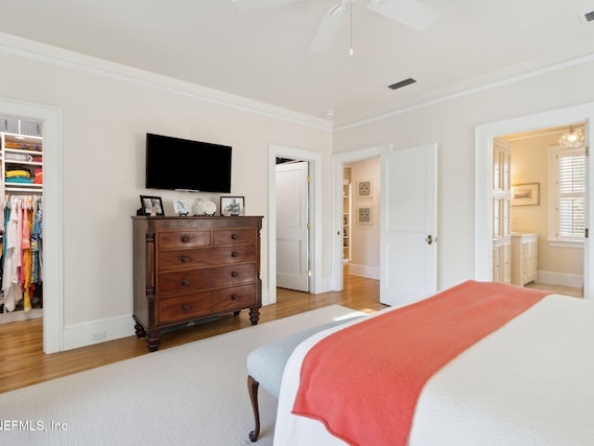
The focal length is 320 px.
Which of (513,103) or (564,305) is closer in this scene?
(564,305)

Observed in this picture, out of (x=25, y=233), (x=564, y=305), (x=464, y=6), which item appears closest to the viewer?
(x=564, y=305)

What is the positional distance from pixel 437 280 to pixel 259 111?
306 cm

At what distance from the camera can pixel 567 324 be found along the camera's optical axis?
1573mm

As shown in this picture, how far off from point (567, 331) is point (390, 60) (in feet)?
8.57

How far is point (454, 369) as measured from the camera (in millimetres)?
1075

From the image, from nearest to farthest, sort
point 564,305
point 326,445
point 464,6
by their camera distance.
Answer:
point 326,445, point 564,305, point 464,6

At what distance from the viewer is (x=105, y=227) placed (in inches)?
119

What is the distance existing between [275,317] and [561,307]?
2.70 m

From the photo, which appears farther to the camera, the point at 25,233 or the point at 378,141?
the point at 378,141

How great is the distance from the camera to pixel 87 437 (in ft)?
5.52

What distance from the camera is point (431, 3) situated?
229 cm

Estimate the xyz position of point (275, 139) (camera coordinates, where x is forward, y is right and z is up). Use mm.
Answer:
(4382, -305, 1145)

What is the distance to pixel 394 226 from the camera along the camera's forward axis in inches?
167

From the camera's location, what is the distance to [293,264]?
5169mm

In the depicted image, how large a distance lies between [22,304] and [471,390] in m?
4.62

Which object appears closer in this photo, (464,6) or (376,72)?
(464,6)

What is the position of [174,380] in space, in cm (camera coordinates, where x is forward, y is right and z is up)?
(229, -88, -114)

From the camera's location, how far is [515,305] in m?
1.87

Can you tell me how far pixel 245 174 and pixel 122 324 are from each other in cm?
216

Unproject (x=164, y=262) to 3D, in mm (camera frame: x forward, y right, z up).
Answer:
(2839, -1193, -355)

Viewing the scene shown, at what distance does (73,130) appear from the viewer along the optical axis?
2.83 metres

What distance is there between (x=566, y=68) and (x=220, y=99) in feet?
11.3
